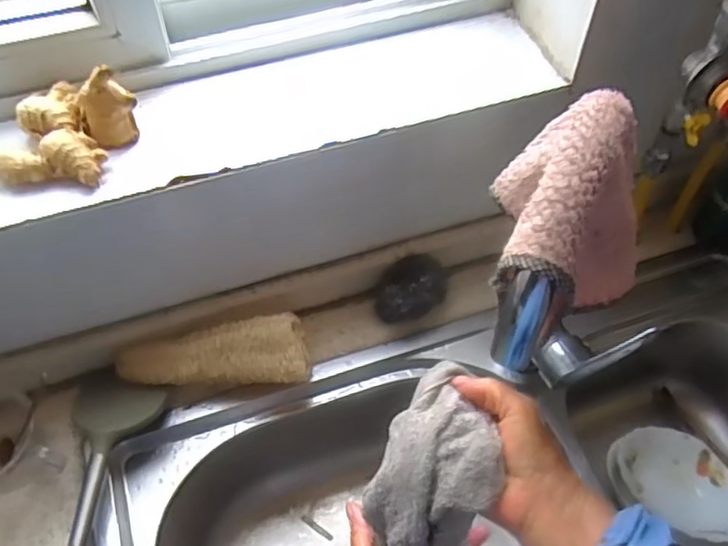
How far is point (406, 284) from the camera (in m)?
0.654
